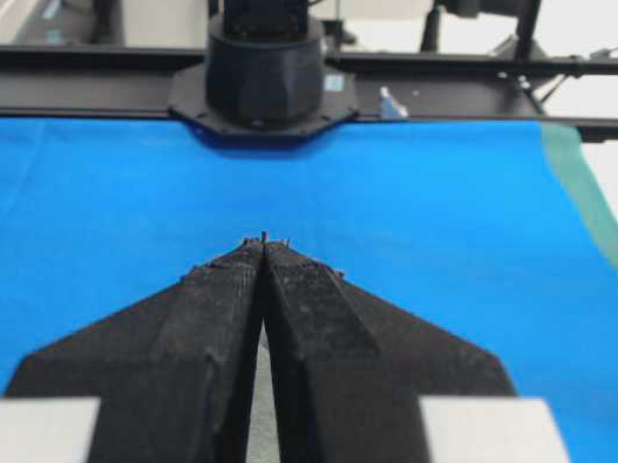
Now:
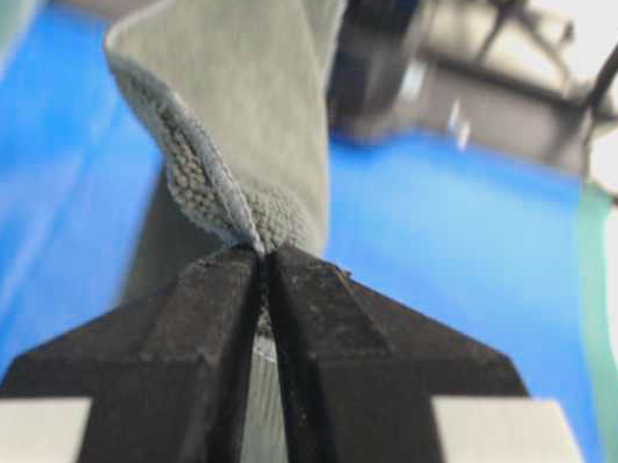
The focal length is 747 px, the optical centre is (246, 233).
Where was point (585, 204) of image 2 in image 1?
[551, 138]
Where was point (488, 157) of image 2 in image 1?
[436, 124]
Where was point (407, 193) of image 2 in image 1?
[363, 170]
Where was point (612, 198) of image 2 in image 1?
[576, 127]
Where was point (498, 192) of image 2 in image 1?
[457, 149]
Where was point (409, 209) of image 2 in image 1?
[369, 182]
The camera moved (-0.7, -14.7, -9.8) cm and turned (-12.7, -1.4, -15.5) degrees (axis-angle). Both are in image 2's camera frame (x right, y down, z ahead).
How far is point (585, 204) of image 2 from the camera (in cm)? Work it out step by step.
Match in image 1: (551, 138)
Lens distortion: small
Corrected for the turn = (551, 138) rotated by (12.7, 1.4, 15.5) degrees = (624, 57)
Disparity in y = 57 − 204 = -147 px
Pixels from centre = 57 − 233 = -176 px
Depth = (focal length × move down − pixels from centre × move ahead) / disparity = (747 × (-14.7) − (-176) × (-9.8)) / (-147) = (-10980.9 − 1724.8) / (-147) = -12705.7 / (-147) = 86.4 cm
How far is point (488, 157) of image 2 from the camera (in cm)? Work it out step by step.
Match in image 1: (436, 124)
Lens distortion: small
Corrected for the turn = (436, 124) rotated by (12.7, 1.4, 15.5) degrees = (512, 9)
Disparity in y = 9 − 157 = -148 px
Pixels from centre = 9 − 233 = -224 px
Depth = (focal length × move down − pixels from centre × move ahead) / disparity = (747 × (-14.7) − (-224) × (-9.8)) / (-148) = (-10980.9 − 2195.2) / (-148) = -13176.1 / (-148) = 89.0 cm
